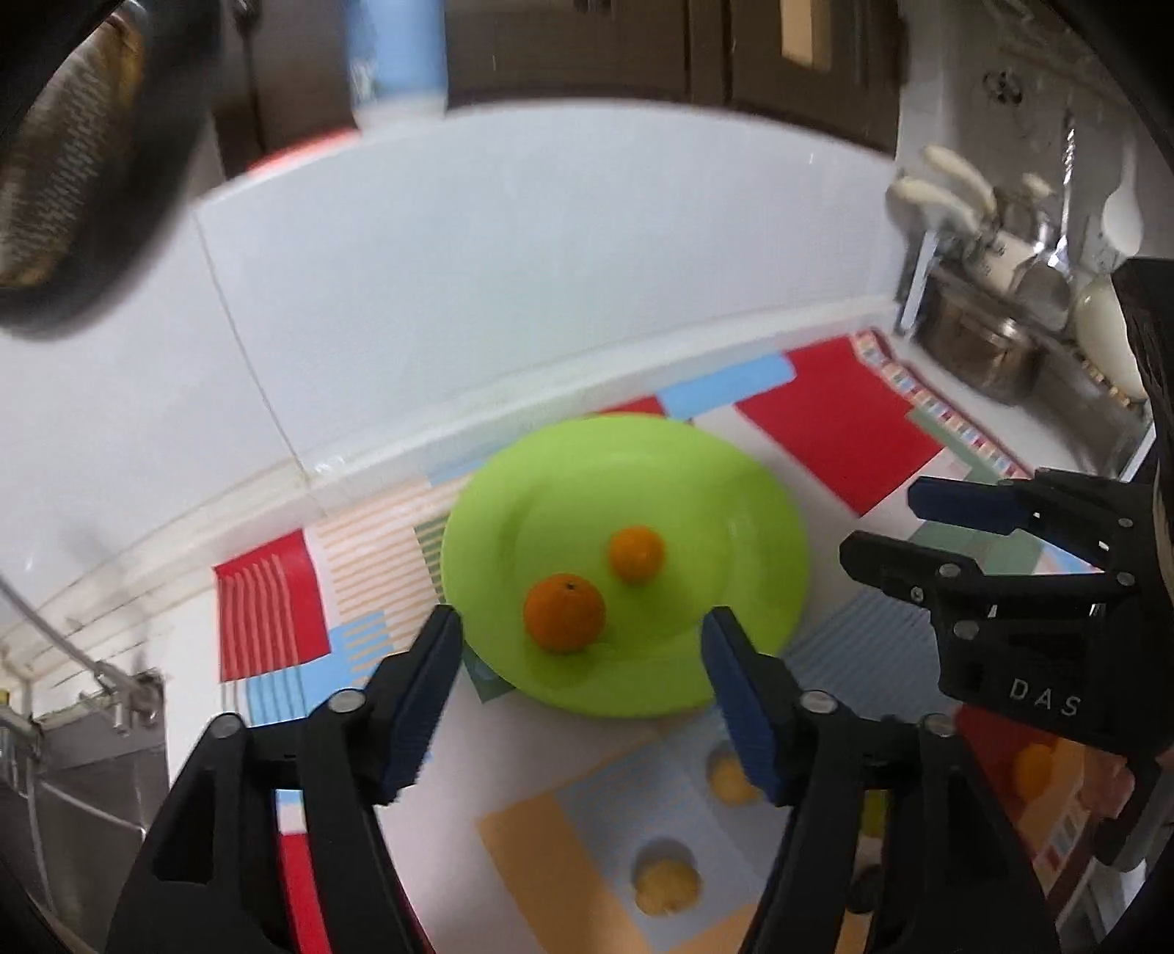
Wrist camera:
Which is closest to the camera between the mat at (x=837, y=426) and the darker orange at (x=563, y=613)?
The darker orange

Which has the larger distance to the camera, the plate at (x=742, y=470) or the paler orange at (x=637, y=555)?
The plate

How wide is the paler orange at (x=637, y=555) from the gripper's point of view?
About 3.2 cm

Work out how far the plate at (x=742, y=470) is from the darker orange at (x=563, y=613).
About 16.3 cm

